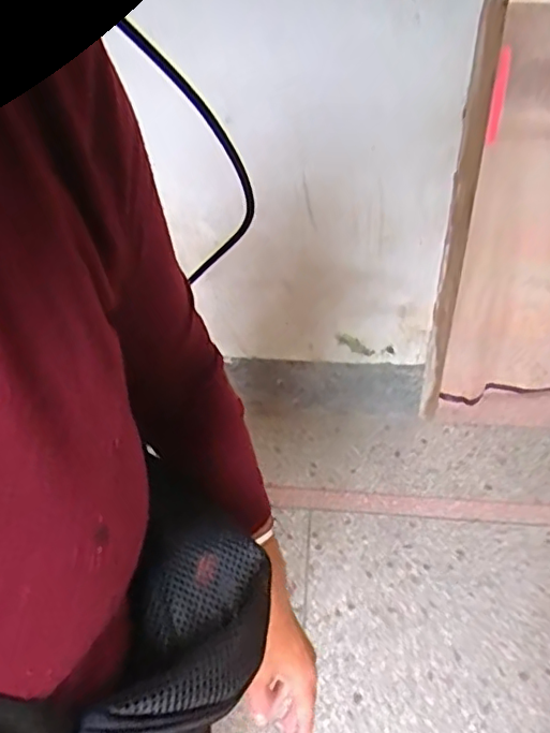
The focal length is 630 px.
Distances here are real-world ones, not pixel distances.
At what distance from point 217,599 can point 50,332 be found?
8.54 inches

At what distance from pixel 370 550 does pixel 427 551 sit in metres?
0.13

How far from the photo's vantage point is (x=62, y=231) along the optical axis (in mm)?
221

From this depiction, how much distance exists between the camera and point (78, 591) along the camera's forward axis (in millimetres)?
236

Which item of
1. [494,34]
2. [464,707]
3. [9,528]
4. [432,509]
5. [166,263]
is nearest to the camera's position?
[9,528]

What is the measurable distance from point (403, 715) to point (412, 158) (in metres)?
1.16

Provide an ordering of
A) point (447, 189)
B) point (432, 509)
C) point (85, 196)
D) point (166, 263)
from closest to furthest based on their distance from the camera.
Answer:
point (85, 196), point (166, 263), point (447, 189), point (432, 509)

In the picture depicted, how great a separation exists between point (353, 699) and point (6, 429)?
1.18 metres

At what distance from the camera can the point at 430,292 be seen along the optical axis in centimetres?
165.3

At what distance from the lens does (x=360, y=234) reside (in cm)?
157.3

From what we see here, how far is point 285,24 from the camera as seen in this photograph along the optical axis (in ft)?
4.57

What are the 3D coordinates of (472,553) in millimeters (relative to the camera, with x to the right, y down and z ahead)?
(465, 440, 1498)

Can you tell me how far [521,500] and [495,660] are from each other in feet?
1.60

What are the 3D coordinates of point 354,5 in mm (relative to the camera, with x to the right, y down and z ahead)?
(164, -742, 1297)

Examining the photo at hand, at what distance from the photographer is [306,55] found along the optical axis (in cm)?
139.1

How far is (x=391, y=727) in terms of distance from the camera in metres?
1.15

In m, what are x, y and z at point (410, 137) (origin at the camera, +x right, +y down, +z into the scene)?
(0.307, -0.518, 1.432)

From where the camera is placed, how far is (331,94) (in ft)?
4.66

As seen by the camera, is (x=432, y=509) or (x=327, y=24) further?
(x=432, y=509)

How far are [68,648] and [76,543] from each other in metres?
0.05

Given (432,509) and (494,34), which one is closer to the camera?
(494,34)

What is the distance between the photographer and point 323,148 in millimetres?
1479

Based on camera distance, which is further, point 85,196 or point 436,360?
point 436,360
